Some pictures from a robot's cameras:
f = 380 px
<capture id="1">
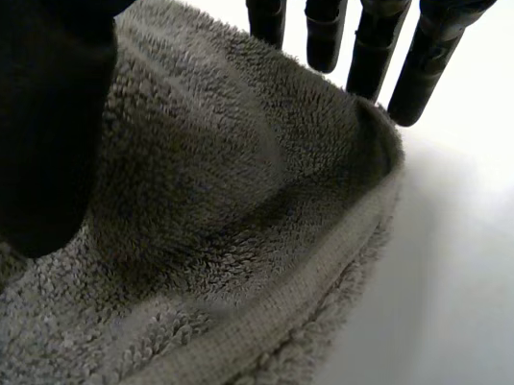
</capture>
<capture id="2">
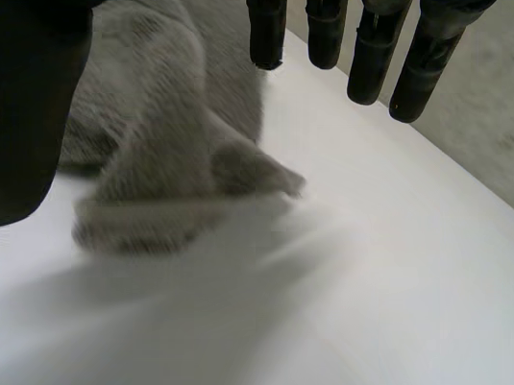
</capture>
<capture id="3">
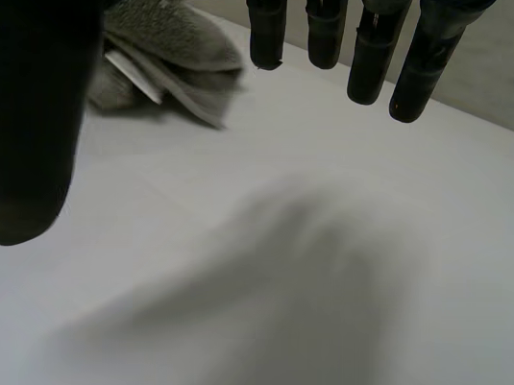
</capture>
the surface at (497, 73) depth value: 21.8 inches
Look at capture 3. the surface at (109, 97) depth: 15.4 inches
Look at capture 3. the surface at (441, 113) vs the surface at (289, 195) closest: the surface at (289, 195)
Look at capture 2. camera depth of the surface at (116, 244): 10.0 inches
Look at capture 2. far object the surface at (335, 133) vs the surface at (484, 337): the surface at (335, 133)
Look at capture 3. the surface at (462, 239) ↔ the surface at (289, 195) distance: 6.1 inches
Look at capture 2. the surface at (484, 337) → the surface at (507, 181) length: 13.8 inches
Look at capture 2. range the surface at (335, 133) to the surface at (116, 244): 12.8 inches
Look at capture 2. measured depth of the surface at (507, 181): 23.5 inches
